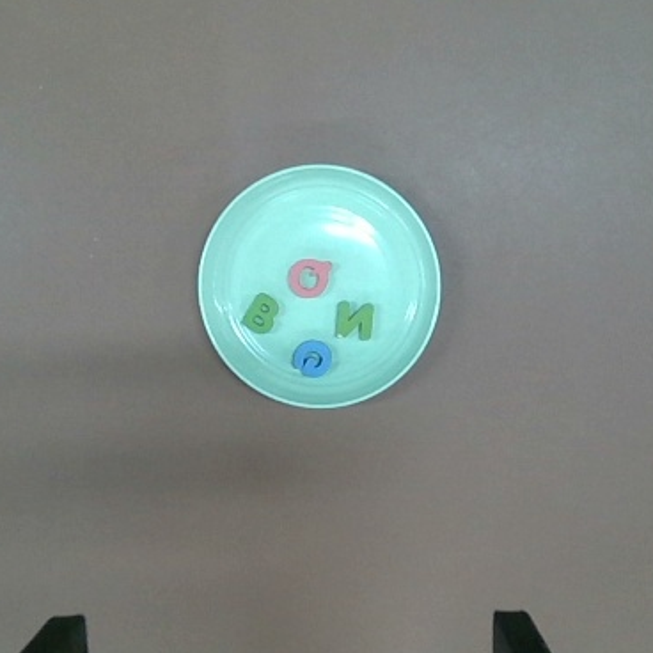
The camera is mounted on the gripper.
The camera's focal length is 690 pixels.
Projected onto the approach axis, the distance from the fingertips to the mint green plate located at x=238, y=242 comes to 42 centimeters.
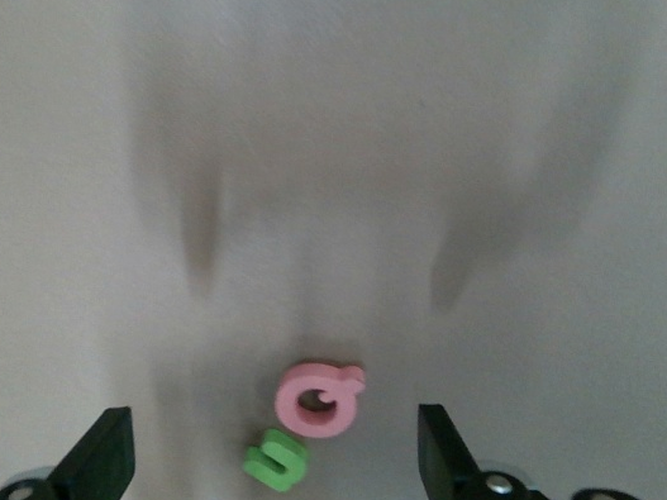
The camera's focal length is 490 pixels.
Projected onto the approach axis, the distance from the fingertips to the red letter located at x=318, y=400 comes to 5 centimeters.
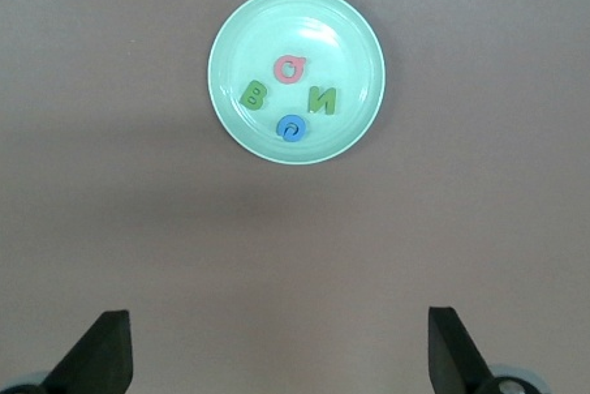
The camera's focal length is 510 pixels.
Projected onto the approach axis, the distance from the fingertips to the mint plate located at x=352, y=38 comes to 42 centimeters.
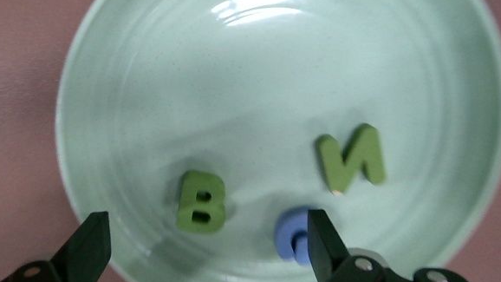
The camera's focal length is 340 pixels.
Projected onto the approach axis, the distance from the fingertips to the blue letter located at x=296, y=235 comes to 1 centimeter.
